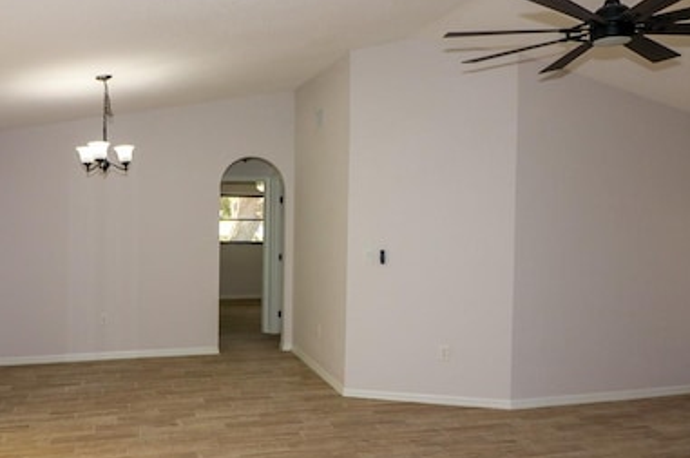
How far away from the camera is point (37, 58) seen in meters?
4.13

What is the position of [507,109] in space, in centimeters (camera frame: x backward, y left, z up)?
(-571, -132, 97)

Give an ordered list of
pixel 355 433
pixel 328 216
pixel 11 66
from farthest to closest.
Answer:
pixel 328 216, pixel 355 433, pixel 11 66

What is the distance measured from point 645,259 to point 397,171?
2.35 metres

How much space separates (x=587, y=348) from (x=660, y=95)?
2.26 metres

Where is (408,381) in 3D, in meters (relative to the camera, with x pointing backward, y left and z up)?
(-5.91, -0.53, -1.27)

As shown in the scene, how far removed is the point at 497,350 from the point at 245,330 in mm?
4277

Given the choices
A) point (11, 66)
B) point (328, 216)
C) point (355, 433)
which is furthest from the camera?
point (328, 216)

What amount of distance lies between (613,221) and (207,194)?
4.13 m

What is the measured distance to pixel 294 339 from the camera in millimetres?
7871

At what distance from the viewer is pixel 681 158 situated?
20.7ft

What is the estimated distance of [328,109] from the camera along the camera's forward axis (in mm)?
6631

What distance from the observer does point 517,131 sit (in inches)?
224

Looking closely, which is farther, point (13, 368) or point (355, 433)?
point (13, 368)

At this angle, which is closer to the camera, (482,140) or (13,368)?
(482,140)

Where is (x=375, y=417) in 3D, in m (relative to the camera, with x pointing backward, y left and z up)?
(-5.43, -0.24, -1.45)

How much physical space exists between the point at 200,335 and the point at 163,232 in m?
1.18

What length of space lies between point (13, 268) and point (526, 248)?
16.3ft

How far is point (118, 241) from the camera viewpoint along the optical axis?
7.40 meters

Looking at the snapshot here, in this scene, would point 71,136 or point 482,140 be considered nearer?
point 482,140

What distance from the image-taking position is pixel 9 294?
7.12m

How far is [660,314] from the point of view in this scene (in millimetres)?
6215

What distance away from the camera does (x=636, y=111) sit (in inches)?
241
